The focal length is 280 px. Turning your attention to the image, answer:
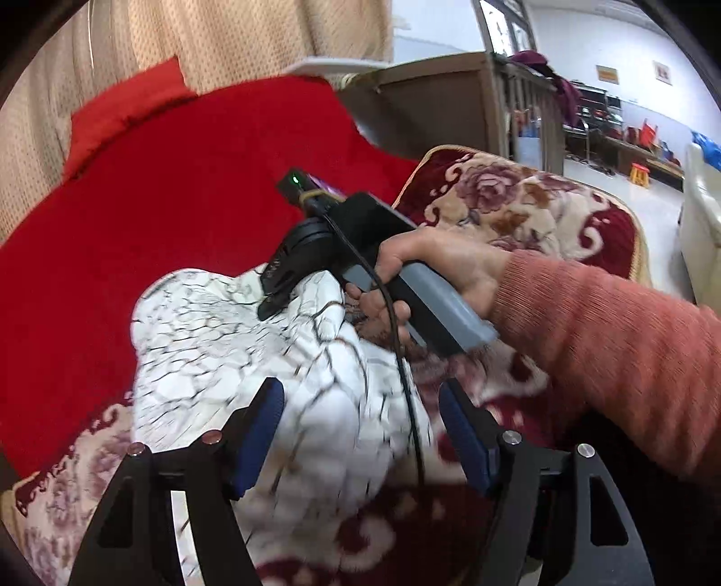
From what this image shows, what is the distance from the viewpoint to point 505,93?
0.580 meters

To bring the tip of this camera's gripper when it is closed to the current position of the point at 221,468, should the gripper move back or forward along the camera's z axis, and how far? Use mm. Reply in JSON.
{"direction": "back", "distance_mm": 65}

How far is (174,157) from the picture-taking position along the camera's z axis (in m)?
0.443

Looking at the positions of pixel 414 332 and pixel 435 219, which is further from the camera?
pixel 435 219

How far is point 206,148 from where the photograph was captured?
477mm

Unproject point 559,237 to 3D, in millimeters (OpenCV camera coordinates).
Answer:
(338, -123, 371)

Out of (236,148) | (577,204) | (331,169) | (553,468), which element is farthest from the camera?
(331,169)

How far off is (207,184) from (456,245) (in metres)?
0.536

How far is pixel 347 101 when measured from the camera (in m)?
0.706

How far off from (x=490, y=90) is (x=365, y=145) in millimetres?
390

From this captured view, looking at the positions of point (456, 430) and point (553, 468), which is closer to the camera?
point (553, 468)

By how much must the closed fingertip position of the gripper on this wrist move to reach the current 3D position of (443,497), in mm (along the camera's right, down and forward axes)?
(71, 123, 59)

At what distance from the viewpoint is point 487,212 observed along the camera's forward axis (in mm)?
466

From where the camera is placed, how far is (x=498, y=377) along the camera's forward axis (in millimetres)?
264

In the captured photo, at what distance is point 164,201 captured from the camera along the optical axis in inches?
17.35

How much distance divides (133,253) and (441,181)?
0.675m

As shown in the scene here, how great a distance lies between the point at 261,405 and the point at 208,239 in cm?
49.6

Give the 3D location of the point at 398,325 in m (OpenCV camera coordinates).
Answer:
(0.027, 0.010, 0.196)

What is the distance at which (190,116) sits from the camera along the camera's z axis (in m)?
0.450

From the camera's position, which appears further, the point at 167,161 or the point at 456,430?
the point at 167,161

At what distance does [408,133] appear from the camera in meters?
0.739

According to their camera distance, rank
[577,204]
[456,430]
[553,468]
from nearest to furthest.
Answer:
[553,468] < [456,430] < [577,204]

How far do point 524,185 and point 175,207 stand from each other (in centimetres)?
69.1

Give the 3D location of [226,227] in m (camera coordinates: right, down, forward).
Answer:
(-0.267, -0.166, 0.498)

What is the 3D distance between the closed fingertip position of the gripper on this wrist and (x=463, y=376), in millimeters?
185

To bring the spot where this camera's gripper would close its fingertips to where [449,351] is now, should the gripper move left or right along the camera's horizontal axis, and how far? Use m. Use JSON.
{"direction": "right", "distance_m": 0.059}

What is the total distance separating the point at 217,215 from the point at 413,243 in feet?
1.541
